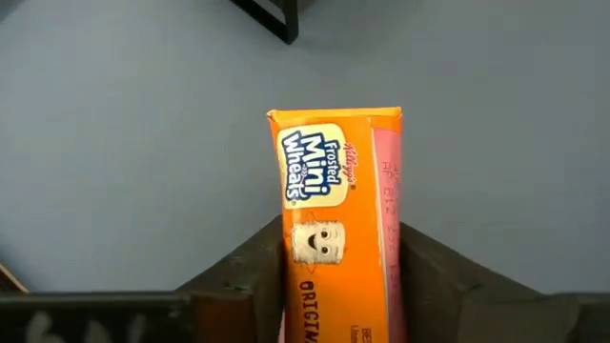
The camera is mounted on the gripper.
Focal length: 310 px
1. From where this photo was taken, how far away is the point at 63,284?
It's about 19.8 centimeters away.
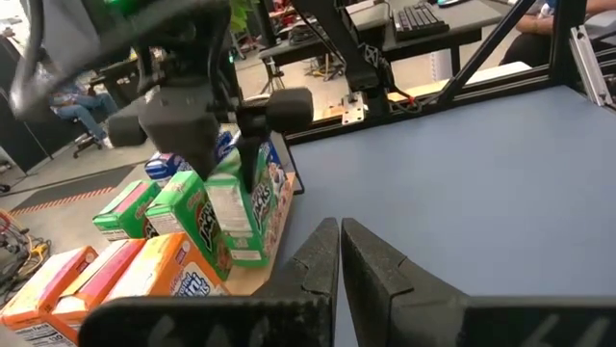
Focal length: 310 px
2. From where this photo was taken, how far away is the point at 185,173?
It's about 37.3 centimeters away.
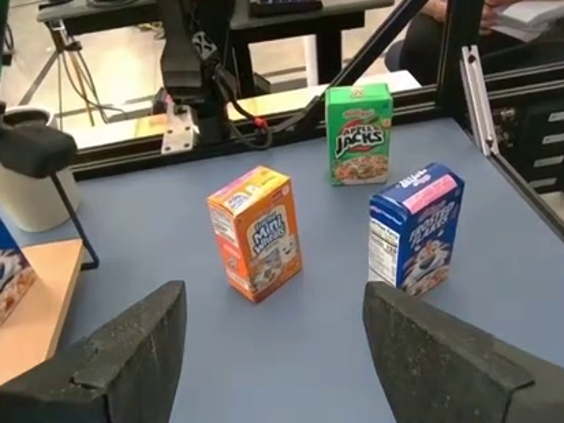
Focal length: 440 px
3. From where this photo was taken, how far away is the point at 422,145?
It's about 64.6 centimeters away.
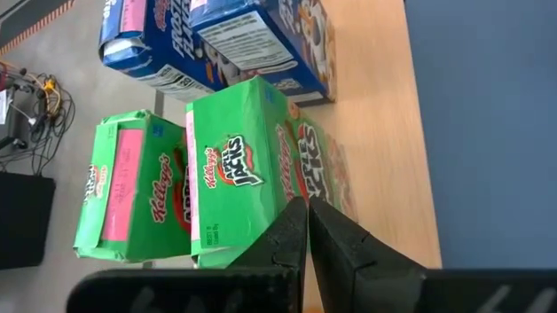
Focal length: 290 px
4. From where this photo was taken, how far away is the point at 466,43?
It's about 23.4 centimeters away.
